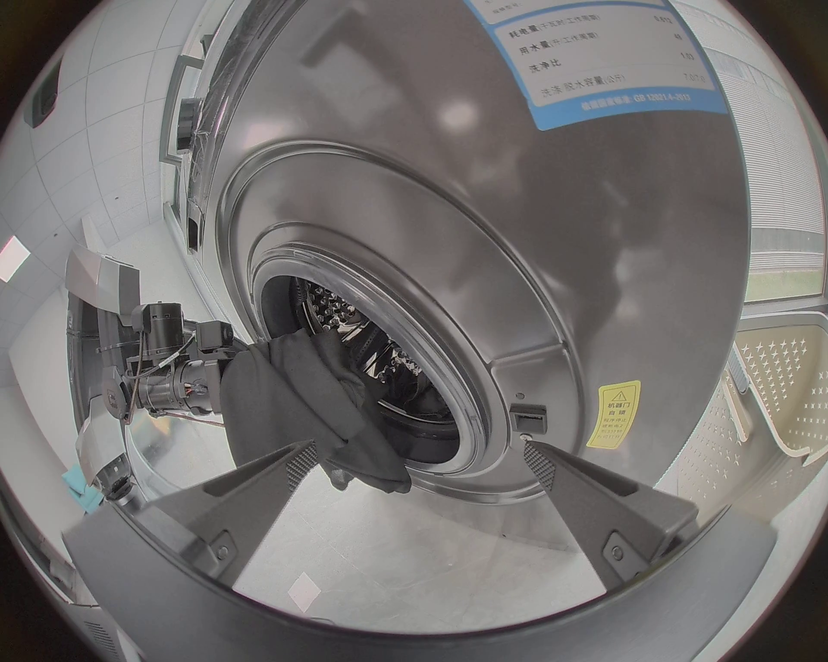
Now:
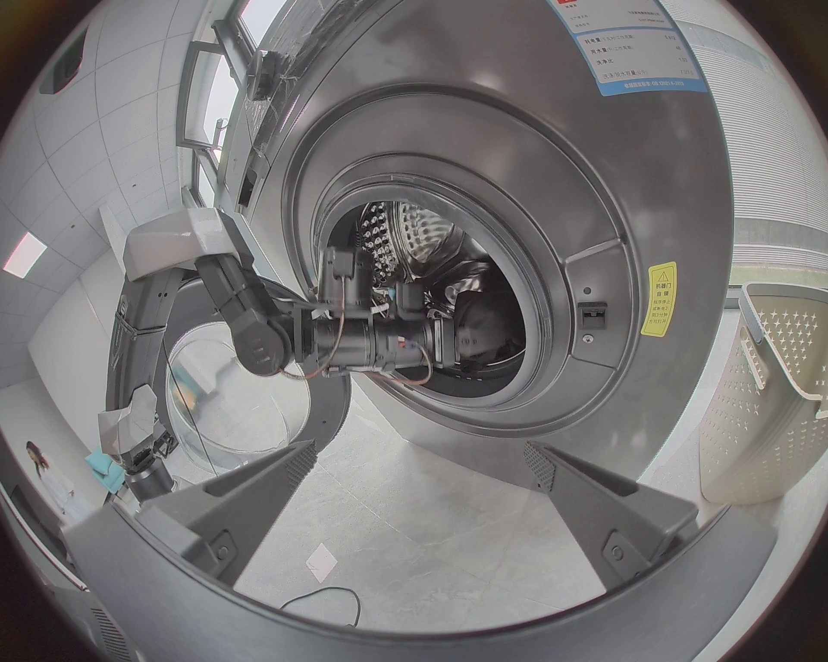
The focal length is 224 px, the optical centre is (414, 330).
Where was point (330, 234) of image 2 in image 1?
[262, 296]
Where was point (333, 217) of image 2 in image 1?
[259, 282]
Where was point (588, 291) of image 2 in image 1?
[521, 396]
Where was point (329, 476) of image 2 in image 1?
[297, 515]
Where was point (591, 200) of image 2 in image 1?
[524, 300]
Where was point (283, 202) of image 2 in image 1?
[221, 256]
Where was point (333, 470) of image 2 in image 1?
[300, 509]
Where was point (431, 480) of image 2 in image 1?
[397, 524]
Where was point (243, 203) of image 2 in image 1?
[194, 247]
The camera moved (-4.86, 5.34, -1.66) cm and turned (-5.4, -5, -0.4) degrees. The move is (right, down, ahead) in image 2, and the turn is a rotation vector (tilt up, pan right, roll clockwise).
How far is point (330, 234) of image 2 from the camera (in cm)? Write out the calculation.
In image 1: (262, 296)
Lens distortion: too large to triangulate
Depth ≈ 24.3 cm
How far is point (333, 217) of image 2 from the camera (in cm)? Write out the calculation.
In image 1: (259, 282)
Lens distortion: too large to triangulate
Depth ≈ 21.9 cm
